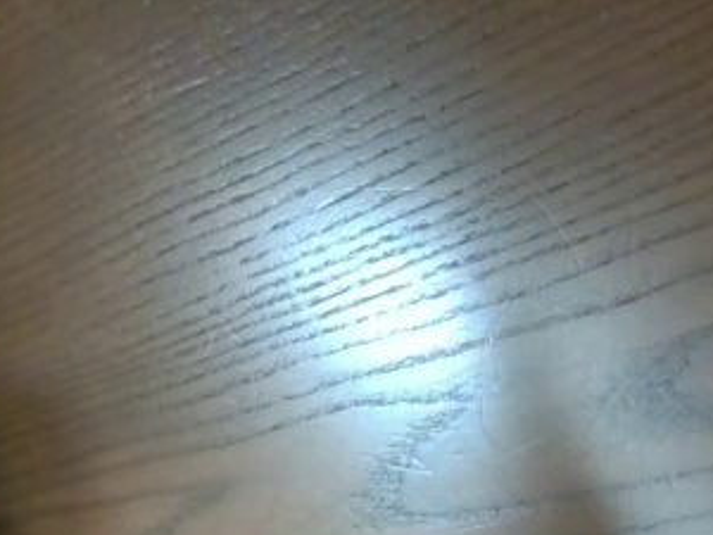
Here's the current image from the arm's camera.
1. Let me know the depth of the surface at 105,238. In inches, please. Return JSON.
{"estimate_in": 8.4}
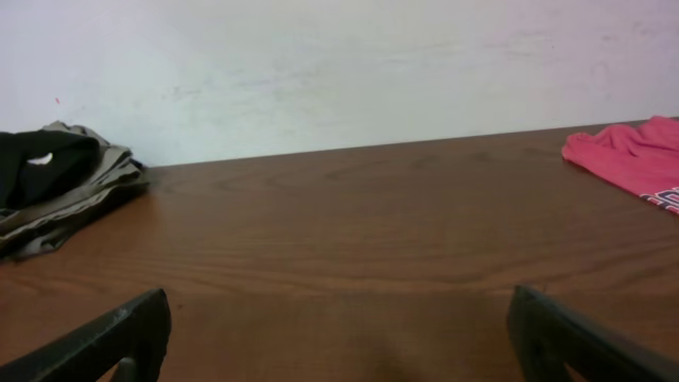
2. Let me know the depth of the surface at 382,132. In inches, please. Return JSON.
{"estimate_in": 22.9}
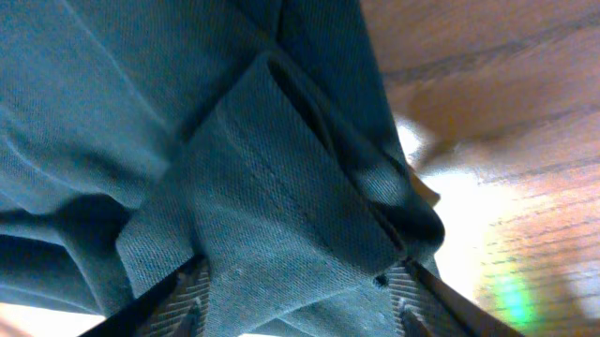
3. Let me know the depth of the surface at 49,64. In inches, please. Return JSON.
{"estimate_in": 4.0}
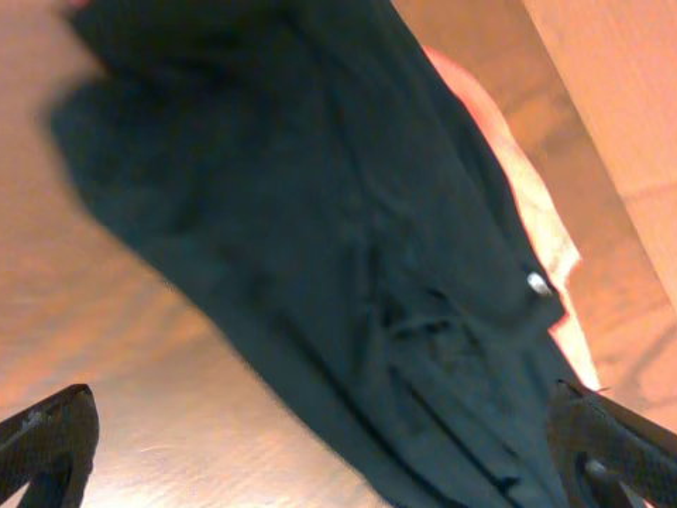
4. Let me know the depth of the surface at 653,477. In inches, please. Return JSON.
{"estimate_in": 2.6}
